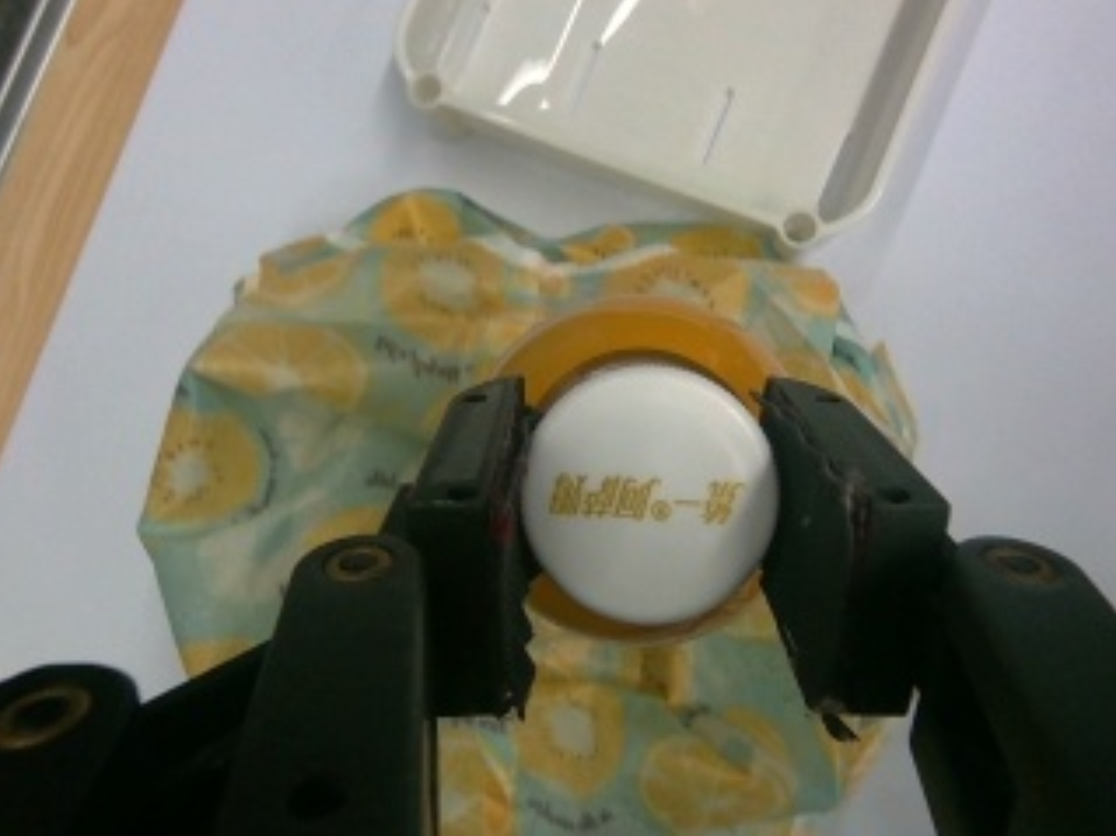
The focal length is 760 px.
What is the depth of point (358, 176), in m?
0.35
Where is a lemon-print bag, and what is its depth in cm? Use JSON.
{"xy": [662, 739], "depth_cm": 24.6}
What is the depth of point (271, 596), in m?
0.26
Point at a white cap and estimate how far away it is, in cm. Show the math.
Position in the image: (648, 487)
Edge pixels: (625, 621), (676, 368)
Size in pixels = √((676 − 625)² + (621 − 368)²) = 258 px
Actual size ≈ 3.2 cm
Distance = focal length × actual size / size in pixels = 760 × 3.2 / 258 = 9.4 cm
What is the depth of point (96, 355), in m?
0.37
